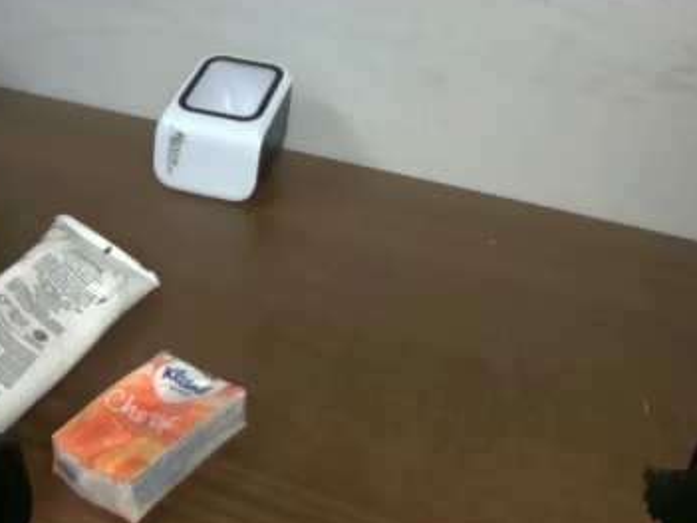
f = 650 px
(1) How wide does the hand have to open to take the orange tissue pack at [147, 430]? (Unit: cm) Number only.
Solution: 7.6
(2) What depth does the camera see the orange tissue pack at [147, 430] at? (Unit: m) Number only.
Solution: 0.283
